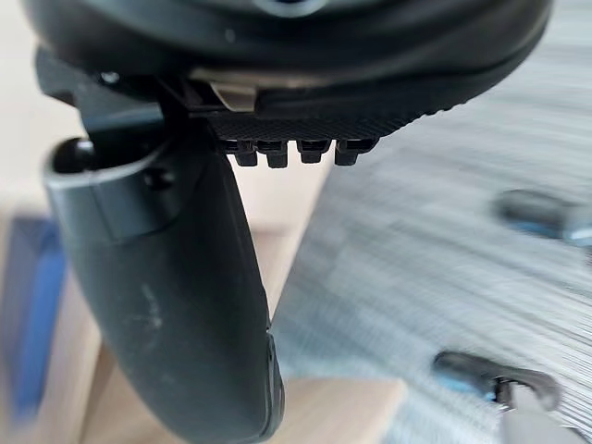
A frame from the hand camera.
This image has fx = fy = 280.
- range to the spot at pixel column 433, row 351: 57.1 cm.
